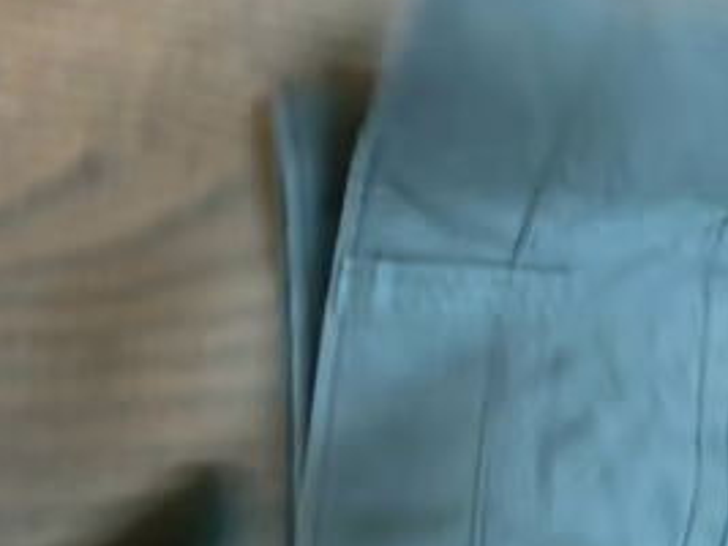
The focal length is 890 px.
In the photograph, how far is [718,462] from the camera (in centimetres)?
21.7

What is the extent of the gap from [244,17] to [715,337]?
0.140 m

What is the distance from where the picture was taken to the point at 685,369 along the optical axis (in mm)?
216

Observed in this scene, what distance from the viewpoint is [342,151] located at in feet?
0.701

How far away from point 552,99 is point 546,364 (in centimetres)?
6.5

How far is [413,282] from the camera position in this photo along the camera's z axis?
21.3cm

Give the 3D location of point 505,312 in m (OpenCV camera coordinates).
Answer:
(0.035, 0.010, 0.214)

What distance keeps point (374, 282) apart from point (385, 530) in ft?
0.188

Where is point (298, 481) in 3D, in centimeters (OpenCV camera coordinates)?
(-1.4, 4.7, 21.3)

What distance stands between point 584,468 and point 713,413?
0.118 feet

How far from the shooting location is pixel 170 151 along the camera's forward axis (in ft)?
0.698

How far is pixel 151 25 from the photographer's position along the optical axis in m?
0.212

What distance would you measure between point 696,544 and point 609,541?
2.3 cm

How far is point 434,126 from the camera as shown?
0.213 m

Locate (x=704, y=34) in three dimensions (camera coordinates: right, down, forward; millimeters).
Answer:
(89, -62, 218)

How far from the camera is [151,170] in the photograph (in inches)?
8.37

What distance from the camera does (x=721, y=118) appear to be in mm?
216

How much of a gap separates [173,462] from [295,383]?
32mm
